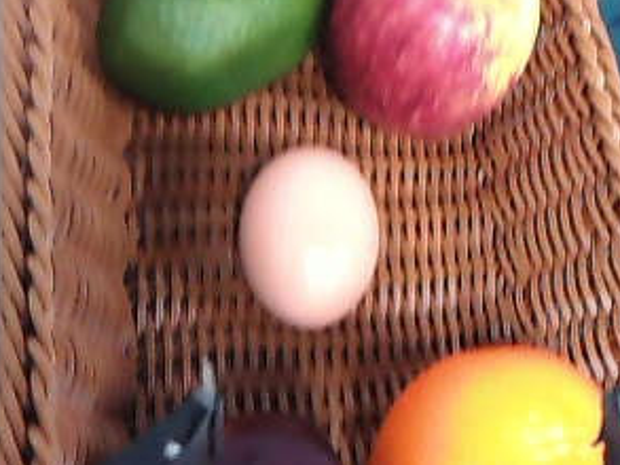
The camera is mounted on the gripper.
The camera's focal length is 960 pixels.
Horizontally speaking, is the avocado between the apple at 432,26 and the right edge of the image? no
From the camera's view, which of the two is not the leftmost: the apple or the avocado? the apple
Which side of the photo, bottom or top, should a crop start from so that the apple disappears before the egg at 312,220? top
